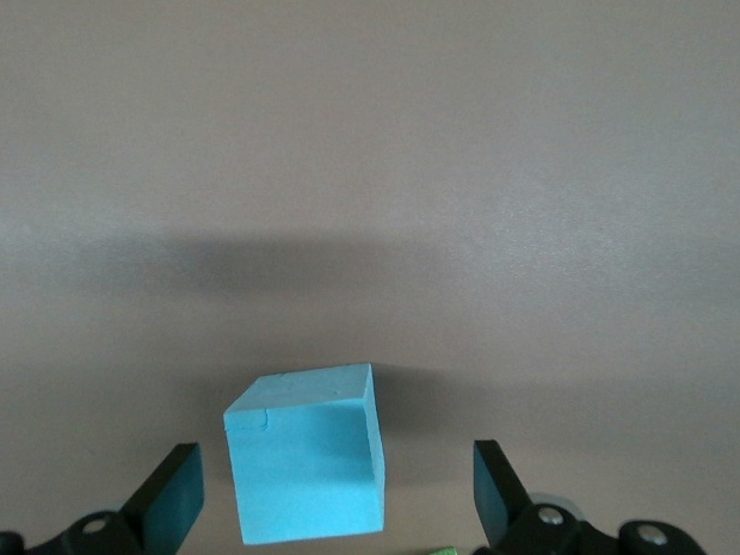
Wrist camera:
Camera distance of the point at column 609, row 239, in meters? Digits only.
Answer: 0.234
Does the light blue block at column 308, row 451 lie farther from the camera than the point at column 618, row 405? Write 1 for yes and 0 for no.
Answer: 0
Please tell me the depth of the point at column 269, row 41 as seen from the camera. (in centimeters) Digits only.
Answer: 23.9
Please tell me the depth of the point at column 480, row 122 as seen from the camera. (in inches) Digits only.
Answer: 9.3
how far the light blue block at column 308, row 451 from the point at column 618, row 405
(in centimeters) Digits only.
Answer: 16.4
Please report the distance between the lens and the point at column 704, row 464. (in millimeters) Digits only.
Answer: 238
